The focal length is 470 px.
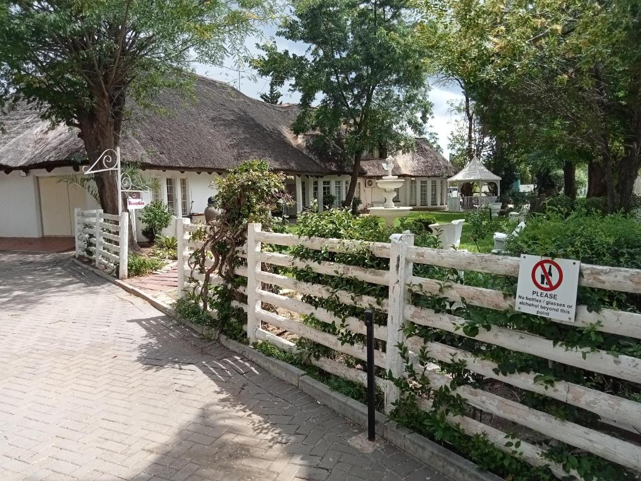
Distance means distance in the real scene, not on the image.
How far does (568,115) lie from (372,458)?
1017 centimetres

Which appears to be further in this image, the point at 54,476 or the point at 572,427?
the point at 54,476

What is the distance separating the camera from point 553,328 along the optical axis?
2.55m

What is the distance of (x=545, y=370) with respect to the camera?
264cm

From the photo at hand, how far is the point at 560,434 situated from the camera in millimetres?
2590

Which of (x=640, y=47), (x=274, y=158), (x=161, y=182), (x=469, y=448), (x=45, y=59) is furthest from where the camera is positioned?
(x=274, y=158)

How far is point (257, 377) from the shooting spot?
4.82 m

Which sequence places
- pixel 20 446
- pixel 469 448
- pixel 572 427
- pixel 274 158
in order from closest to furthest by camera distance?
pixel 572 427 → pixel 469 448 → pixel 20 446 → pixel 274 158

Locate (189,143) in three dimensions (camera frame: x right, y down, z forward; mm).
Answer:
(-4857, -3582, 17250)

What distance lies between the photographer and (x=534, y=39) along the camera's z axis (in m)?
9.56

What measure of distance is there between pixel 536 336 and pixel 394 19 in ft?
75.7

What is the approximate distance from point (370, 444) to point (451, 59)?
9623mm

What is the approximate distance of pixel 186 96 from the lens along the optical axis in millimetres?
14320

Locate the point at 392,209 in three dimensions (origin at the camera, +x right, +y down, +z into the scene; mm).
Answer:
(1646, -712, 10695)

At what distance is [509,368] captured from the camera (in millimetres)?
2766

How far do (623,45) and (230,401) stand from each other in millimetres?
8689

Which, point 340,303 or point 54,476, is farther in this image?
point 340,303

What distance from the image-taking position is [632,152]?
38.5ft

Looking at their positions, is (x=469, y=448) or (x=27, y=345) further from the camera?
(x=27, y=345)

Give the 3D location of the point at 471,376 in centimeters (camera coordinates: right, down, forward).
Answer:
(105, 95, 325)

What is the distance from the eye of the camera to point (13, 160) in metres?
15.7

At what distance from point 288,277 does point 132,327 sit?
3.19 meters

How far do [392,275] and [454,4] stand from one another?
8155mm
